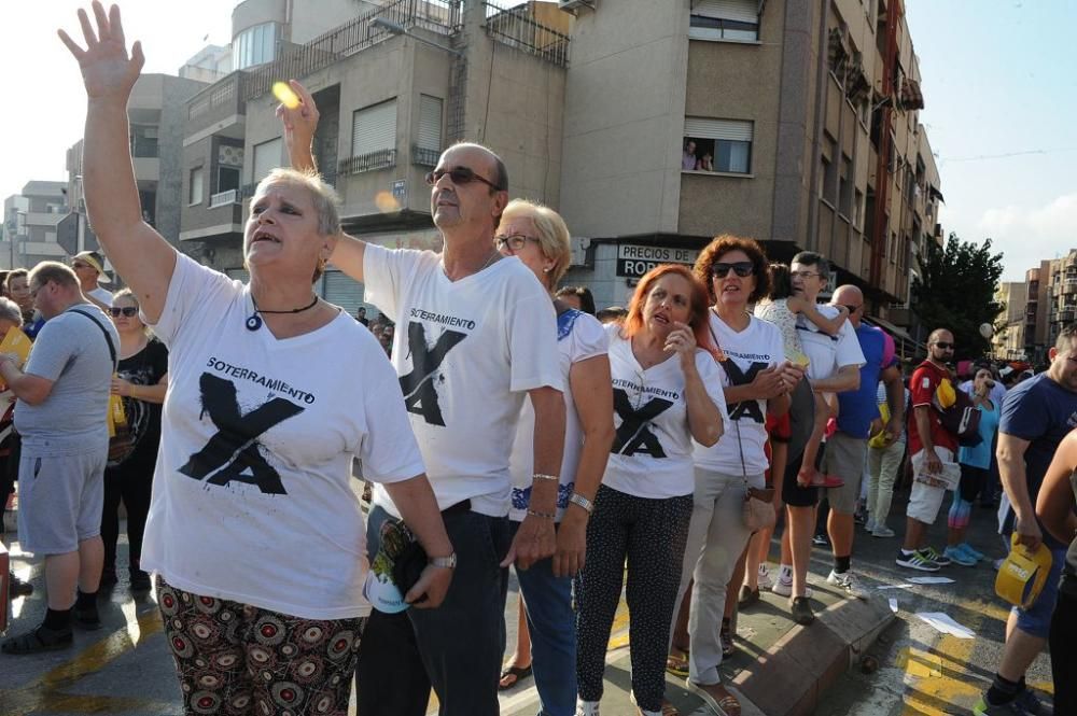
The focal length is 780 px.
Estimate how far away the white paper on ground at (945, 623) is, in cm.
514.1
